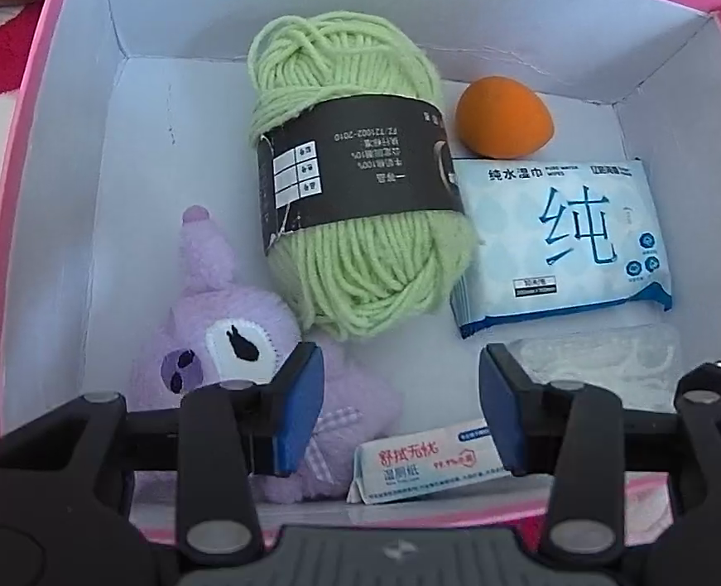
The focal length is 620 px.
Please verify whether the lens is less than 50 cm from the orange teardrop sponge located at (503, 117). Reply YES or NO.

YES.

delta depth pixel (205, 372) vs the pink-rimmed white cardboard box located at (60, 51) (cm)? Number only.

3.6

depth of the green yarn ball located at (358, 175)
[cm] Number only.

20.4

